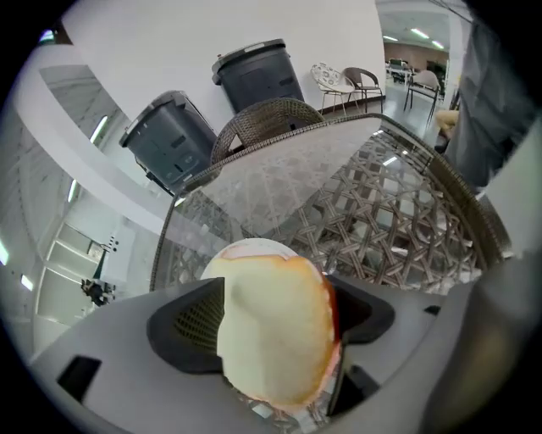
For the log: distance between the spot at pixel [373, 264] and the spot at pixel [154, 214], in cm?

~145.8cm

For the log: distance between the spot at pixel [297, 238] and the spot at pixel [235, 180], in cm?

~18.9cm

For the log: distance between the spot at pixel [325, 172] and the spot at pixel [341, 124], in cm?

~17.7cm

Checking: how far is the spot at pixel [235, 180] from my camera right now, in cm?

It's roughly 27.2cm from the lens.

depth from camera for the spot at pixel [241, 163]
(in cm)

The spot at pixel [241, 163] sits about 29.7cm away.

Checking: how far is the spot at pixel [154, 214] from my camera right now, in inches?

36.6in from the camera.

